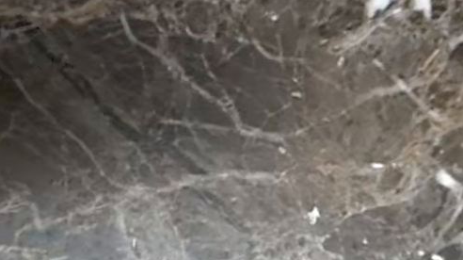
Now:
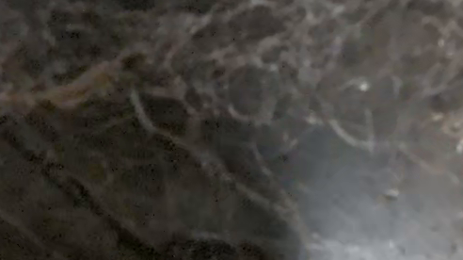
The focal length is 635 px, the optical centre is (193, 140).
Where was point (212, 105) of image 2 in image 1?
[175, 26]
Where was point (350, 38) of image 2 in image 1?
out of view
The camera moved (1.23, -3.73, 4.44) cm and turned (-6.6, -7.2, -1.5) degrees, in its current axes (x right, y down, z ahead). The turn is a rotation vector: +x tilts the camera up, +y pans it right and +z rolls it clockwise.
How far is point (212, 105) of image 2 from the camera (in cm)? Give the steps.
Same point in image 1: (175, 26)
Lens distortion: small, but non-square pixels can throw off triangulation
Depth by eye: about 10.2 cm
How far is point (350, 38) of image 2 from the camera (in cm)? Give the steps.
Same point in image 1: out of view, so can't triangulate
Depth by eye: about 10.3 cm
